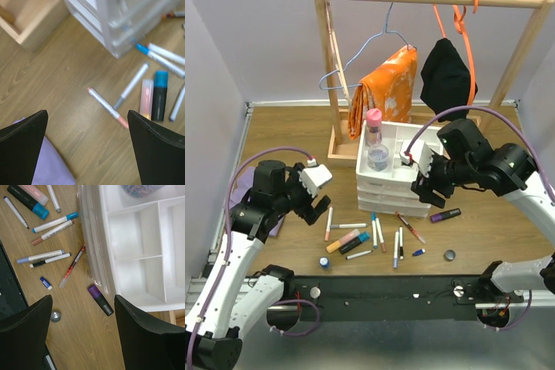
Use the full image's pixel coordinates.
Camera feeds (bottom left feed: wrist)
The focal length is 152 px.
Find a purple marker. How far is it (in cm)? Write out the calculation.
Position in the image: (100, 299)
Edge pixels: (89, 285), (111, 314)
Apparent span = sqrt((111 - 89)^2 + (314 - 285)^2) = 36 px
True span ≈ 10.9 cm
Depth = focal length * true span / apparent span = 152 * 10.9 / 36 = 46.0 cm
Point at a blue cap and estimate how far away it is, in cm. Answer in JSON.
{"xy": [45, 283], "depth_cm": 40.4}
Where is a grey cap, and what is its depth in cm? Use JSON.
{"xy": [55, 316], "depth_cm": 42.0}
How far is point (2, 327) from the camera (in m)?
0.075
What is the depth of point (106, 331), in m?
0.467
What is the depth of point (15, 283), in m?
0.405
